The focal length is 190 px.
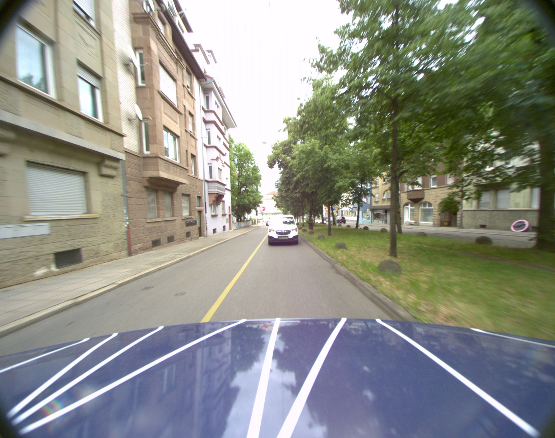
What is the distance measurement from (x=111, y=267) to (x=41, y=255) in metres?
2.06

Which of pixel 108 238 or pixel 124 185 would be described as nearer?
pixel 108 238

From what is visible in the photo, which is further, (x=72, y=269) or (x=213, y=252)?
(x=213, y=252)

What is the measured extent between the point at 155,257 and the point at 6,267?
453 cm

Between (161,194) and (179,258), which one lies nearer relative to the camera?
(179,258)

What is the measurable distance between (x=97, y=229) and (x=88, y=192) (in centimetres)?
136

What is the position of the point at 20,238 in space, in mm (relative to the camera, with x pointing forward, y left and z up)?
(5066, 6707, -447)

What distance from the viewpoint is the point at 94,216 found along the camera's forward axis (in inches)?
279

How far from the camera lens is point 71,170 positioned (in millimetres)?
6347

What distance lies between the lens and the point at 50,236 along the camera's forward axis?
5.68 metres

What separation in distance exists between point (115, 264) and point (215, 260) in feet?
12.7

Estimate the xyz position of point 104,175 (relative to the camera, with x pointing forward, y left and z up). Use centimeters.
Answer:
(737, 657, 172)

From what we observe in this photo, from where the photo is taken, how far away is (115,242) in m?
7.89

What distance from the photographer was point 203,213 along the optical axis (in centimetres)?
1713

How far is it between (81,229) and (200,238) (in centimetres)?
990

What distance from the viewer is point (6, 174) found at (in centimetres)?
482

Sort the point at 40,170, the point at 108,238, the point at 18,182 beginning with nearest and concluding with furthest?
the point at 18,182, the point at 40,170, the point at 108,238

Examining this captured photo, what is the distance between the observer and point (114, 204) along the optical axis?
7925 mm

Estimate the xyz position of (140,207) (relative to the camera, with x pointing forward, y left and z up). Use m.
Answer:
(9.39, 6.67, 0.66)

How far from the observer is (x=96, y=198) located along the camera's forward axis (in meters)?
7.18

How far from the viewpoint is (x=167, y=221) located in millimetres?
11560

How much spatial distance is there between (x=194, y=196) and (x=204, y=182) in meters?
2.36

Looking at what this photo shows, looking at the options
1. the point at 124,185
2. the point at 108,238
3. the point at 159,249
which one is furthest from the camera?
the point at 159,249
